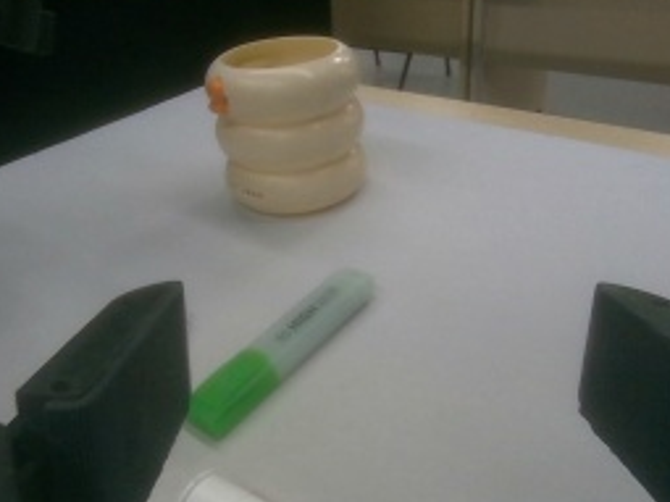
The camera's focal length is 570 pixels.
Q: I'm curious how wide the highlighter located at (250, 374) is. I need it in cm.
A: About 2.3 cm, judging by the image.
